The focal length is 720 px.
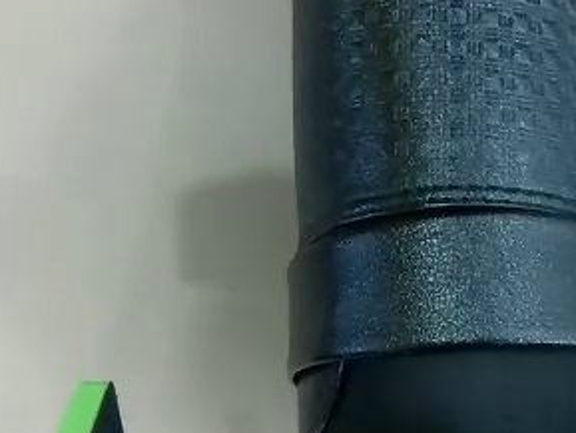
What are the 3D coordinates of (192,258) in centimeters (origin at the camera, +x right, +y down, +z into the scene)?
(-2.7, 1.2, 20.5)

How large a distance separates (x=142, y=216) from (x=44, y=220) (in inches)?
1.20

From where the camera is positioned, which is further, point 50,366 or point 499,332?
point 50,366

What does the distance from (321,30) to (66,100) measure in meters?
0.090

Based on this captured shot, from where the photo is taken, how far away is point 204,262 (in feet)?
0.674

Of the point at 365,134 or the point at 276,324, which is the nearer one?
the point at 365,134

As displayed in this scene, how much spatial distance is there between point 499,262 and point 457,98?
0.090 ft

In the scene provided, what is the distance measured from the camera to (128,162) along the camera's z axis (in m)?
0.196

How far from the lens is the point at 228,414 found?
0.225 meters

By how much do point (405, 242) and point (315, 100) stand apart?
0.112 feet

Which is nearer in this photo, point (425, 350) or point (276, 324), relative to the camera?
point (425, 350)

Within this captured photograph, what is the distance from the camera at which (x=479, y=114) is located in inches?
4.43

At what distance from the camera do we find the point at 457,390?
4.16 inches

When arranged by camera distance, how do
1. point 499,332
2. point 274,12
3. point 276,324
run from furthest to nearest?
point 276,324 > point 274,12 > point 499,332

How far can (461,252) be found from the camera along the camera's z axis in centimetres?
10.9

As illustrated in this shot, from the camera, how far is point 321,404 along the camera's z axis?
0.117 m

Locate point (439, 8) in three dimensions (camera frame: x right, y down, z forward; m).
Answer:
(0.026, -0.035, 0.117)

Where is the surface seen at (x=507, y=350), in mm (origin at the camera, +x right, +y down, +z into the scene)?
(33, 21, 106)

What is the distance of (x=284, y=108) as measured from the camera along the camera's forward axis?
0.614ft

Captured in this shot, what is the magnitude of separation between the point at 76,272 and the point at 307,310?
0.356ft

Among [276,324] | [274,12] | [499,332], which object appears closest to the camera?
[499,332]

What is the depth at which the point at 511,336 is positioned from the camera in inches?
4.15
